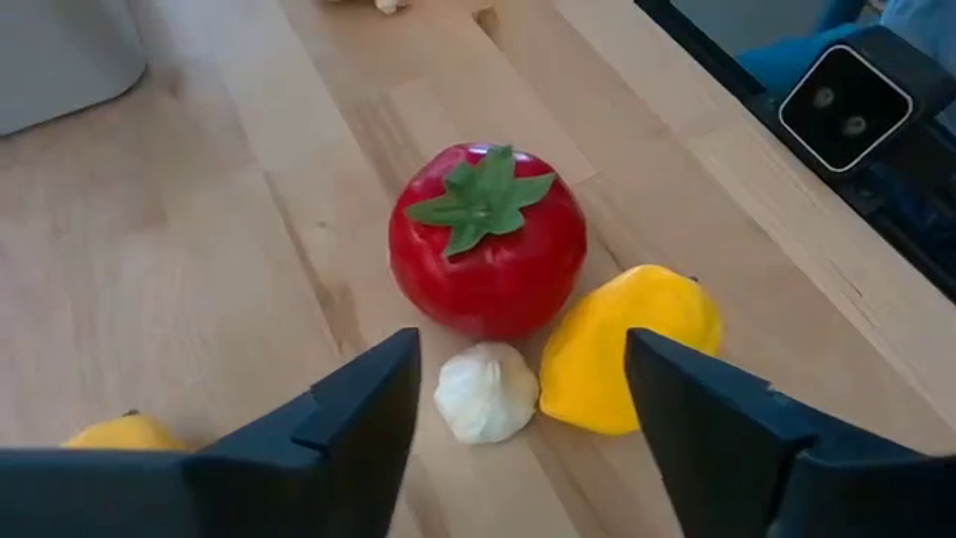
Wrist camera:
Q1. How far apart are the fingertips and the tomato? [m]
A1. 0.049

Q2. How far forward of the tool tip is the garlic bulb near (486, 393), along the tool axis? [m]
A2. 0.043

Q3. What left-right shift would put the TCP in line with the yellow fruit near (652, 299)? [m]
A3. right 0.044

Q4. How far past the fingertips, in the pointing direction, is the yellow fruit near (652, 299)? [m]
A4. 0.046

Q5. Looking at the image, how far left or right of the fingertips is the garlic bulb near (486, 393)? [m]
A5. left 0.009

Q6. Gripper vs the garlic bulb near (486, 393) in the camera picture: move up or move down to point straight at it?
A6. down

